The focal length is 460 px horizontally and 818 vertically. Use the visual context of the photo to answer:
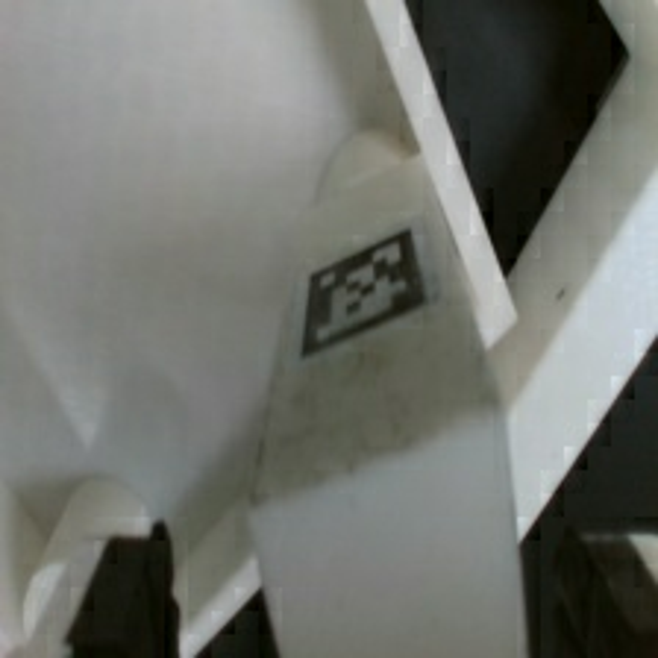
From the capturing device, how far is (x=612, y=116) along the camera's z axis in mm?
126

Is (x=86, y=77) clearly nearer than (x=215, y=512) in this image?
Yes

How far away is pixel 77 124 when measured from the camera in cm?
13.3

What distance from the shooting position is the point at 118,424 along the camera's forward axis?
157 mm

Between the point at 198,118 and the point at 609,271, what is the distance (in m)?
0.11

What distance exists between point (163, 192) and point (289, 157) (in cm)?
3.8

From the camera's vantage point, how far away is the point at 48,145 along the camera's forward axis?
135mm

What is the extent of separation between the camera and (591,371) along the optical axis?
11.9 cm

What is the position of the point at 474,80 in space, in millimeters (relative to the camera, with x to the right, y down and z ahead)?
(39, -38, 129)

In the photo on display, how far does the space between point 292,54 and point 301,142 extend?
0.044ft

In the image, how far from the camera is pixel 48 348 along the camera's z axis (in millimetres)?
150

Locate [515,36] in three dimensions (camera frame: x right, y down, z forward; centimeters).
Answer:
(4.9, -4.4, 12.6)

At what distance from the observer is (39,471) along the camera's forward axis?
162 millimetres

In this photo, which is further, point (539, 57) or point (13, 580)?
point (13, 580)

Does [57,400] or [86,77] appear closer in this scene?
[86,77]

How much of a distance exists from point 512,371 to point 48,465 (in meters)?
0.15

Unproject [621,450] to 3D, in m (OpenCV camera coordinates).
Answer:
(0.099, 0.025, 0.160)

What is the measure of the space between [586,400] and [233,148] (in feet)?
0.34

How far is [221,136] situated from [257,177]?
0.01 m

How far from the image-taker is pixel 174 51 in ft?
0.42

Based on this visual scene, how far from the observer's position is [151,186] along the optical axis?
13.7 centimetres
